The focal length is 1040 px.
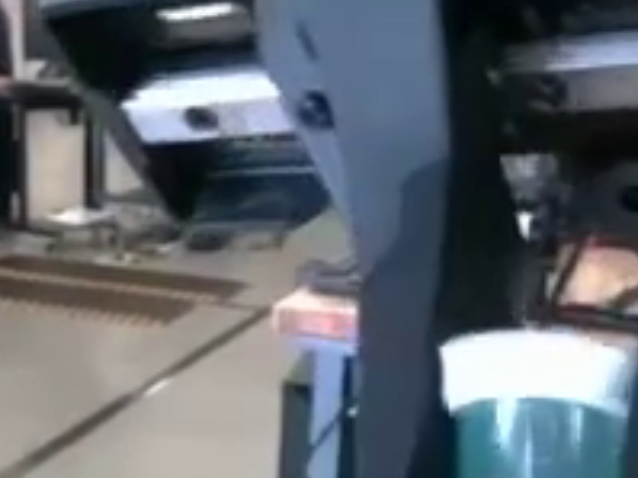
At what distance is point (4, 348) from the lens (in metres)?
4.148

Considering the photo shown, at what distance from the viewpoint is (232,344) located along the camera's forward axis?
4.394 meters

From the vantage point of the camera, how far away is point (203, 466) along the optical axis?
122.17 inches

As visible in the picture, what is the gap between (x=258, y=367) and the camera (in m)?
4.111

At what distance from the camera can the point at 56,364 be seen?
4.002m

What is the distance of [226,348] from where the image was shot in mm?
4339

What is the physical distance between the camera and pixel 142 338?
441.6 centimetres

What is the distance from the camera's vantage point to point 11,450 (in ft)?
10.274

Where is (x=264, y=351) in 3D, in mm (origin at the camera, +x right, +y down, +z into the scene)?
(-222, 473, 4322)

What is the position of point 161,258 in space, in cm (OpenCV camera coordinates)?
(-84.8, 11.9, 575.3)

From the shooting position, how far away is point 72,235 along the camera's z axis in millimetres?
5790

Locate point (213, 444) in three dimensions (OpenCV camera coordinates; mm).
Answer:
(-335, 656, 3281)
